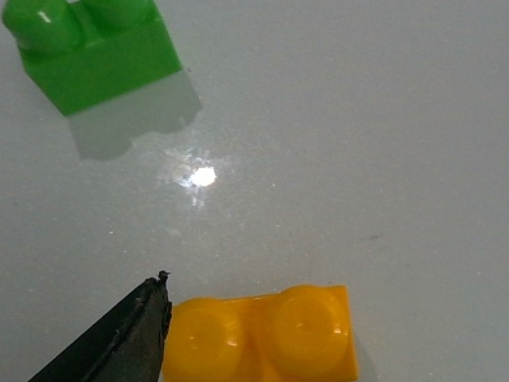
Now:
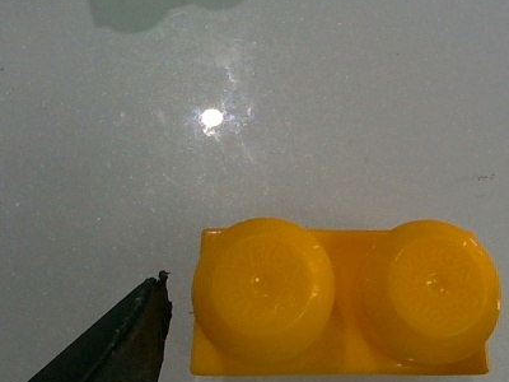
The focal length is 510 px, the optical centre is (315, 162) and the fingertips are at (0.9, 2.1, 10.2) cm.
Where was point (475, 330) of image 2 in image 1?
[329, 352]
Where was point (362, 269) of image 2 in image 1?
[262, 322]
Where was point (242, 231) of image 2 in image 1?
[181, 308]
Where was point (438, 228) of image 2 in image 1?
[304, 290]
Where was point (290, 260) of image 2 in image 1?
[212, 323]
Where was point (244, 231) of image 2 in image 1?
[183, 308]
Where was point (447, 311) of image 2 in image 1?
[309, 342]
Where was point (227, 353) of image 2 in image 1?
out of view
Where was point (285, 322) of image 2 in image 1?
[210, 362]
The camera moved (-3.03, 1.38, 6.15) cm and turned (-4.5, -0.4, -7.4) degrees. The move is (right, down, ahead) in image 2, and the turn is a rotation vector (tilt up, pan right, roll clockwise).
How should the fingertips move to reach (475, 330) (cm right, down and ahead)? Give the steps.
Same point in image 1: (329, 352)
Lens distortion: small
With the camera's turn undone = (329, 352) rotated by (4.5, 0.4, 7.4) degrees = (311, 308)
Disparity in x = 311 − 475 = -164 px
Pixels from centre = 311 − 315 = -4 px
Depth = (focal length × move right − pixels from centre × move ahead) / disparity = (510 × (-3.03) − (-4) × 6.15) / (-164) = (-1545.3 − (-24.6)) / (-164) = -1520.7 / (-164) = 9.3 cm
Right of the camera = (x − centre x) × depth / focal length = (475 − 315) × 9.3 / 510 = 2.9 cm
Down from the camera = (y − centre y) × depth / focal length = (330 − 162) × 9.3 / 510 = 3.1 cm
From the fingertips = (right, down, depth) − fingertips = (2.9, 3.1, 9.3) − (0.9, 2.1, 10.2) = (2.0, 1.0, -0.9) cm
Between the fingers? maybe
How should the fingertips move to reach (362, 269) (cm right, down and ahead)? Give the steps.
Same point in image 1: (262, 322)
Lens distortion: small
With the camera's turn undone = (262, 322) rotated by (4.5, 0.4, 7.4) degrees = (249, 271)
Disparity in x = 249 − 362 = -113 px
Pixels from centre = 249 − 315 = -66 px
Depth = (focal length × move right − pixels from centre × move ahead) / disparity = (510 × (-3.03) − (-66) × 6.15) / (-113) = (-1545.3 − (-405.9)) / (-113) = -1139.4 / (-113) = 10.1 cm
Right of the camera = (x − centre x) × depth / focal length = (362 − 315) × 10.1 / 510 = 0.9 cm
Down from the camera = (y − centre y) × depth / focal length = (269 − 162) × 10.1 / 510 = 2.1 cm
From the fingertips = (right, down, depth) − fingertips = (0.9, 2.1, 10.1) − (0.9, 2.1, 10.2) = (0.0, 0.0, -0.1) cm
Between the fingers? yes
